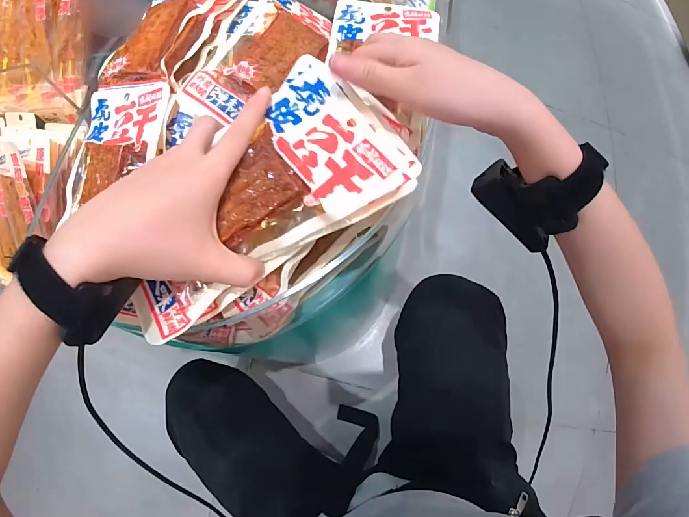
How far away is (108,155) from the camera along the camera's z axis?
27.3cm

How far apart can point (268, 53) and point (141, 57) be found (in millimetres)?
113

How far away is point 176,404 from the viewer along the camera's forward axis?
19.24 inches

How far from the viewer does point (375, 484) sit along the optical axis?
0.431 meters

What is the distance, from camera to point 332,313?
0.764 m

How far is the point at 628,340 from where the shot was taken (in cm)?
21.5

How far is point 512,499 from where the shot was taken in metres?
0.360

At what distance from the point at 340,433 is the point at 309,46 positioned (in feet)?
2.288

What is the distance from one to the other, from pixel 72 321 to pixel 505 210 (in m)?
0.282

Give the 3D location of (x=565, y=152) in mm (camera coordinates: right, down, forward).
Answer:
(129, -61, 199)

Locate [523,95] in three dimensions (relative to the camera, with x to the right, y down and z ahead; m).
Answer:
(0.103, -0.091, 0.196)

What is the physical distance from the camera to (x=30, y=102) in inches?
11.46

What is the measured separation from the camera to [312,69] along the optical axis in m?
0.240

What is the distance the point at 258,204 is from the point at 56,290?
0.120 meters

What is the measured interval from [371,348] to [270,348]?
0.712 feet

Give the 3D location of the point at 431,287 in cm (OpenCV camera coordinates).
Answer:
(12.0, 4.0, 54.3)

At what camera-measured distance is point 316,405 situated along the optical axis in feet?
2.542
